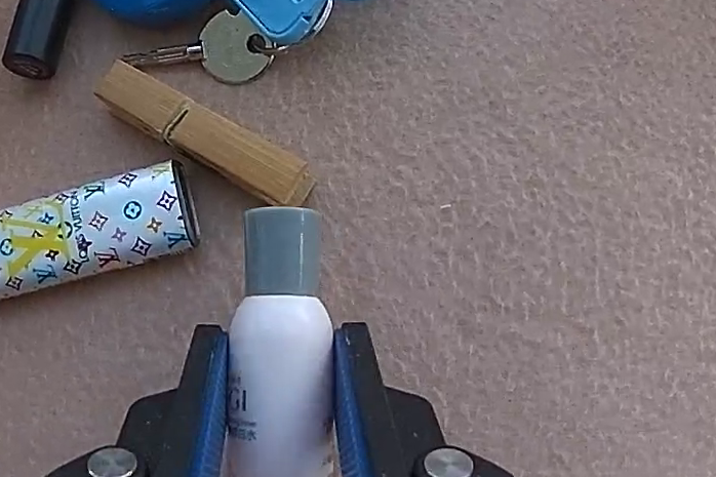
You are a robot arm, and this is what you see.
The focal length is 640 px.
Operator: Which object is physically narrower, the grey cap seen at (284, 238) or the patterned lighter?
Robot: The grey cap
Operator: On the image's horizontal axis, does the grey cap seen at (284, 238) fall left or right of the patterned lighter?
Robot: Right
